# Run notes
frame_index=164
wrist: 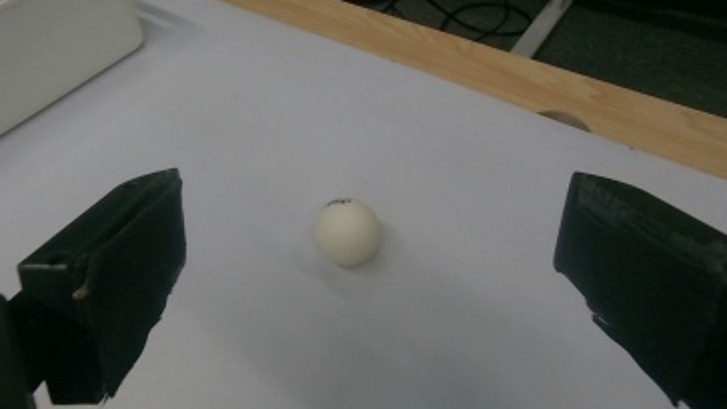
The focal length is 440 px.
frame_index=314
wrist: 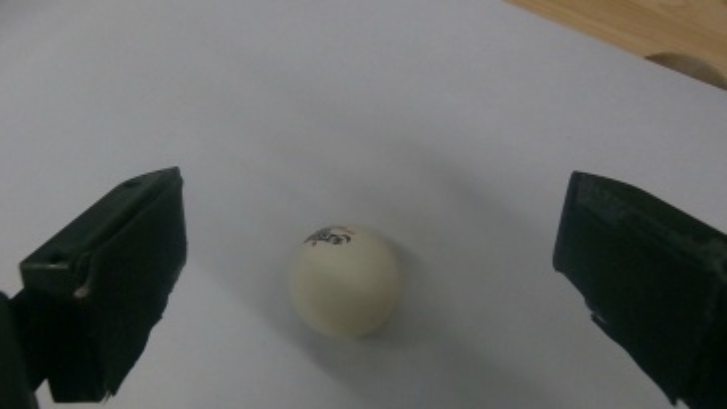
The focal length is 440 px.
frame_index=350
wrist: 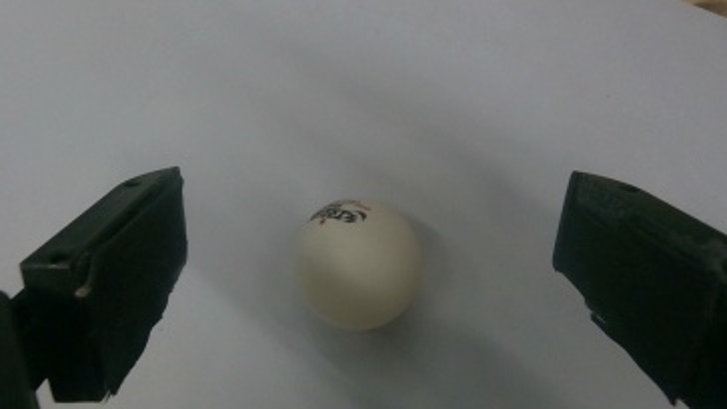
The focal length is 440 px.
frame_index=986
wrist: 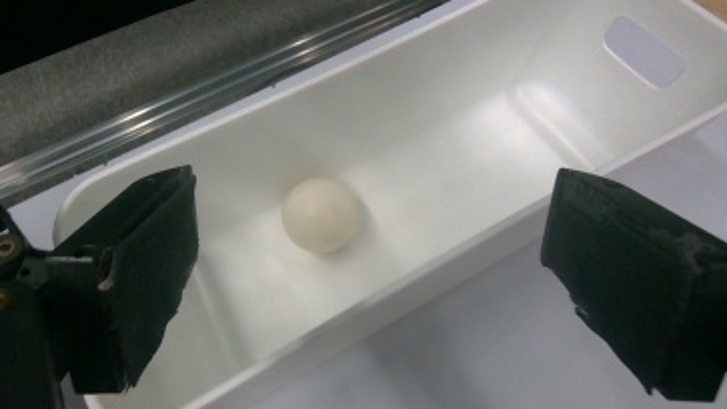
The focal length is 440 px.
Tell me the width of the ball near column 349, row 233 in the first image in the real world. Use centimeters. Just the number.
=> 4.0
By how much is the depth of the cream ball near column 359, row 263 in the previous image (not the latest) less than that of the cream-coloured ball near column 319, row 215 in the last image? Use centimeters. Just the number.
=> 12.2
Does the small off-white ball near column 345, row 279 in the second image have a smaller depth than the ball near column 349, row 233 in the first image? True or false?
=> true
